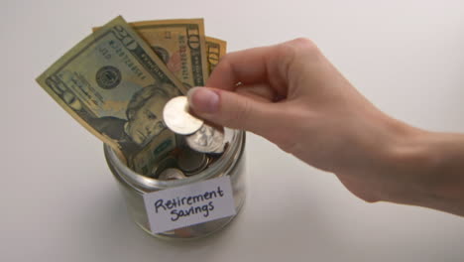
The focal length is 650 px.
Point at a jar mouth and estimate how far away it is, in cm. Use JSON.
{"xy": [201, 176], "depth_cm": 38.1}
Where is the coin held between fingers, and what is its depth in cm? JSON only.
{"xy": [180, 116], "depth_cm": 39.1}
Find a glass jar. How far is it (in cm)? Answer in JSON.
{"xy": [152, 185], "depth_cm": 38.0}
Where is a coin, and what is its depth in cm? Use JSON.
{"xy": [207, 139], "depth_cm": 40.8}
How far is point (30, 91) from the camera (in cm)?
51.0
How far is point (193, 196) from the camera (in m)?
0.39
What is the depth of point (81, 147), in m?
0.48
